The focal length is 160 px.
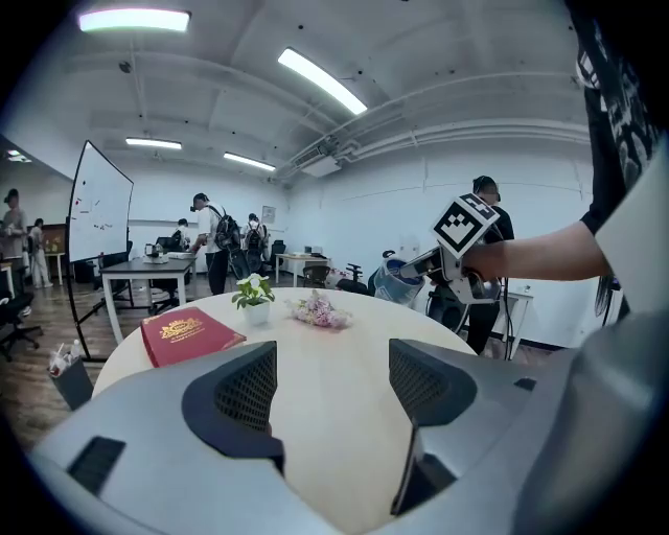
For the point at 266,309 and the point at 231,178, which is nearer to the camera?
the point at 266,309

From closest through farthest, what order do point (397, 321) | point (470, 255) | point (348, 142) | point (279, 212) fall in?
point (470, 255) → point (397, 321) → point (348, 142) → point (279, 212)

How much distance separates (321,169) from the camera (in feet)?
11.636

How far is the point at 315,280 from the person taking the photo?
9.738ft

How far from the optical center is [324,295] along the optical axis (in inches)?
20.37

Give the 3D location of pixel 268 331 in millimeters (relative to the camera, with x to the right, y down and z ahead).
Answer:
(-191, 187, 419)

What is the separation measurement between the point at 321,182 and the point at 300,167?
0.794m

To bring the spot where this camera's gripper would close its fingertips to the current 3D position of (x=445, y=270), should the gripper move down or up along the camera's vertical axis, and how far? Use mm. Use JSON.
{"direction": "up", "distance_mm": 49}

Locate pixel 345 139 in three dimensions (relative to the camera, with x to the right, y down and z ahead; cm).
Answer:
(23.4, -266.0, 276.5)

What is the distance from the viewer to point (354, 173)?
10.965 ft

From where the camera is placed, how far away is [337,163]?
3.255 meters

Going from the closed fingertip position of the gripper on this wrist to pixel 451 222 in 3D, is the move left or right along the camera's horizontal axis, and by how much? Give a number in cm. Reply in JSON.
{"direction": "right", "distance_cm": 15.7}

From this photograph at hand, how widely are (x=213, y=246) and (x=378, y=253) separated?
8.756ft

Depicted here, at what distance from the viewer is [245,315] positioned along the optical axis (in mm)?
437

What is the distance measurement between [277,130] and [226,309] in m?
3.925

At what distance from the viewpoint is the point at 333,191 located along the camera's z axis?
3.810m

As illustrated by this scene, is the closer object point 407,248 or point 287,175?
point 407,248

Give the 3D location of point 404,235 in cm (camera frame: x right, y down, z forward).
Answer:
(115.3, -52.1, 246.6)

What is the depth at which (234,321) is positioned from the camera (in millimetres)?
443

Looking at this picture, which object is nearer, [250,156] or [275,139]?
[275,139]

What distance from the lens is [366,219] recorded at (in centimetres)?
315.0

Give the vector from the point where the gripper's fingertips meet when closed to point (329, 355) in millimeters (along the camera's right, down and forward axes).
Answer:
(-18, 154, 231)

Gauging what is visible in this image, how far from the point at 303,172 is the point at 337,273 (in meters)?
3.461

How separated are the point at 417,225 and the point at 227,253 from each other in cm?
286.3

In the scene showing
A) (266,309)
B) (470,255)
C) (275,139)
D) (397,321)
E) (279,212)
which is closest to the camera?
(470,255)

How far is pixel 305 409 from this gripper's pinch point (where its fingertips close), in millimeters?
198

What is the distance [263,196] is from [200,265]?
2.846 metres
